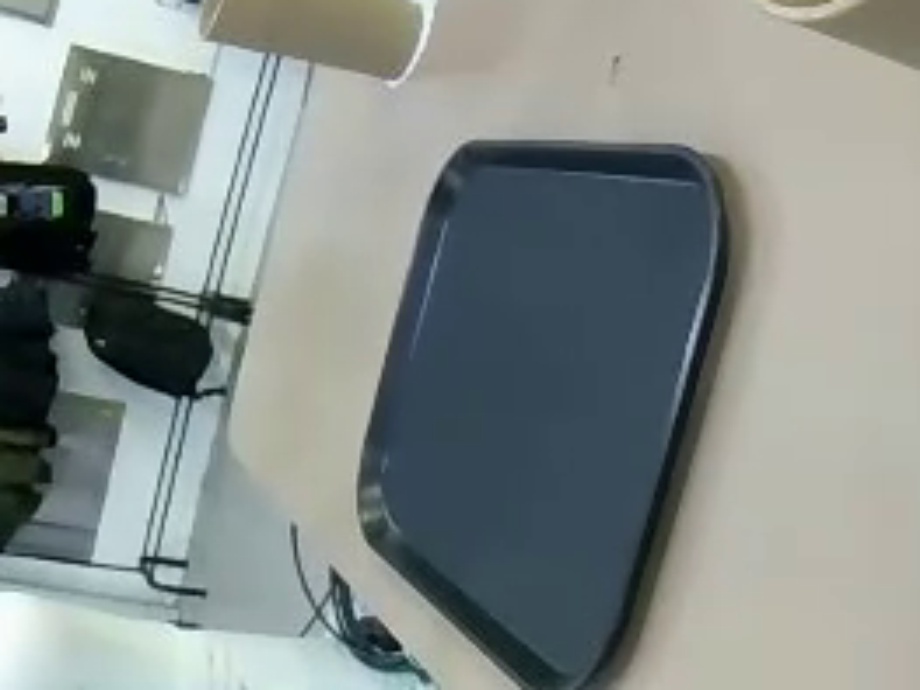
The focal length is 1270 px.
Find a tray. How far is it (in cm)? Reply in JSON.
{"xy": [557, 302], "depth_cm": 66.1}
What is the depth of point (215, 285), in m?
4.404
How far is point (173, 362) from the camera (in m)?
4.240
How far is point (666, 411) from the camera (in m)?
0.555
